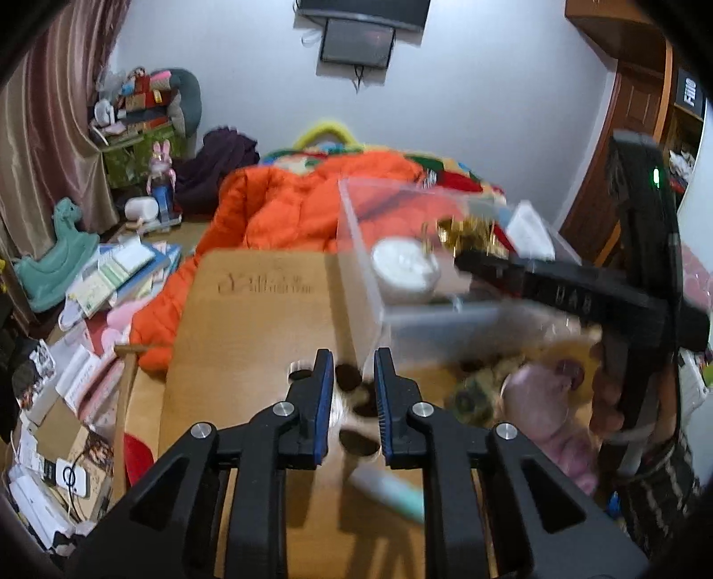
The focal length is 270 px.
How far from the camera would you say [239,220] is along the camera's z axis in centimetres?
40.4

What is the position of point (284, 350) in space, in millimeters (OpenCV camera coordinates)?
(-52, 45, 190)

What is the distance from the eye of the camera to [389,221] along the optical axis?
0.271 metres

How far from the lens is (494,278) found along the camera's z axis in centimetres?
15.8

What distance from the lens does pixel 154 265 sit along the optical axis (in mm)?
549

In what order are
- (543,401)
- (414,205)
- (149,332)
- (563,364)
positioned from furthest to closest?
(149,332), (414,205), (563,364), (543,401)

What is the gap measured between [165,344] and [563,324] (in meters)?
0.460

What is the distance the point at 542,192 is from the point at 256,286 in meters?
2.476

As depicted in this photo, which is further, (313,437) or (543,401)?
(543,401)

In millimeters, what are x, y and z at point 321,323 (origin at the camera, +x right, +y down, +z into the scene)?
(-28, 28, 213)

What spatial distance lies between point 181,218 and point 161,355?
70.5 centimetres

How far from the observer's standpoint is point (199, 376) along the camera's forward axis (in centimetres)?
16.1

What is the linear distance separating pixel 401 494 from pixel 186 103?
1.881 meters

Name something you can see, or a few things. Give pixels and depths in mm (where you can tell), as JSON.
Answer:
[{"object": "teal rocking horse", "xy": [58, 258]}, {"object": "dark purple garment", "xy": [219, 164], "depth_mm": 761}, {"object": "pink rabbit toy", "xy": [161, 167], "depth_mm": 748}]

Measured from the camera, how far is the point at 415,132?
61.03 inches

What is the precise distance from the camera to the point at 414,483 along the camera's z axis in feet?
0.447

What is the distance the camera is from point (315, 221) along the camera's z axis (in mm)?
316

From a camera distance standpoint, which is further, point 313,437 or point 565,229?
point 565,229
